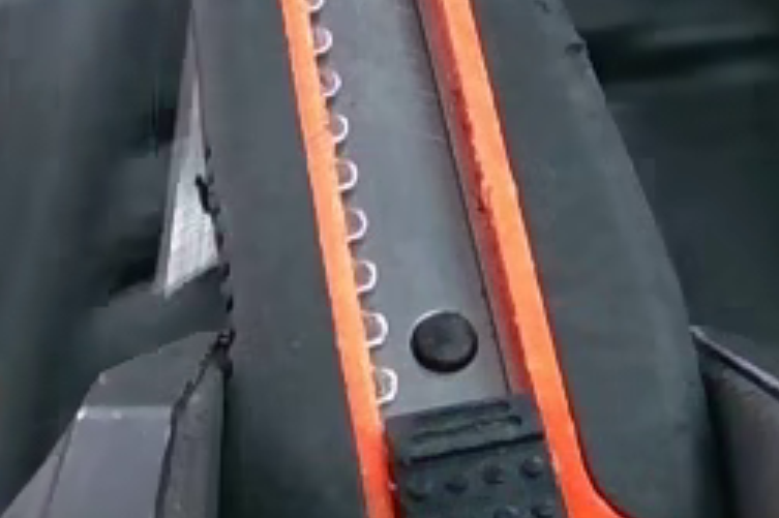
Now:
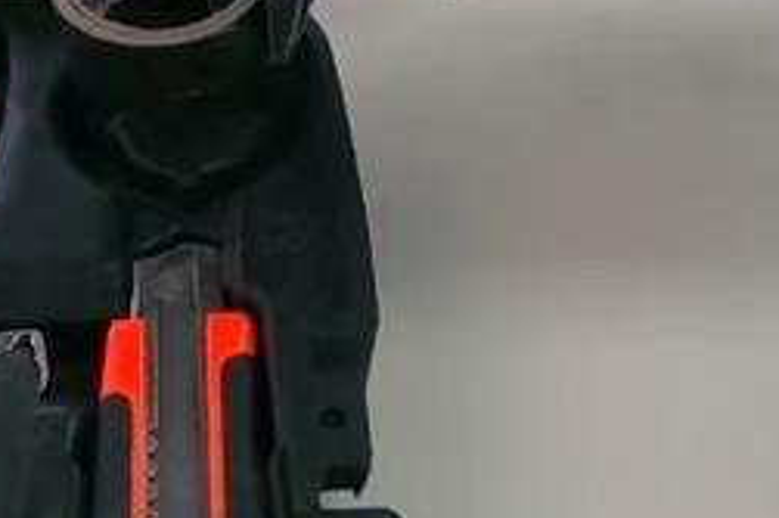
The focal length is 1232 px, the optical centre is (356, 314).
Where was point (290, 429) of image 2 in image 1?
out of view
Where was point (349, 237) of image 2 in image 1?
out of view
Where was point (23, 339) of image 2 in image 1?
on the gripper
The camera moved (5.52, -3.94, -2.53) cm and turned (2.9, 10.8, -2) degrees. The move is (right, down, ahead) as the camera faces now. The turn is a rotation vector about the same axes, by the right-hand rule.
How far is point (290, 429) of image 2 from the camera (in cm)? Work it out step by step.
Same point in image 1: out of view, so can't triangulate
Depth by eye ~ 21.5 cm
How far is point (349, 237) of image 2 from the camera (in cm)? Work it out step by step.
Same point in image 1: out of view, so can't triangulate
Depth by eye ~ 24.1 cm
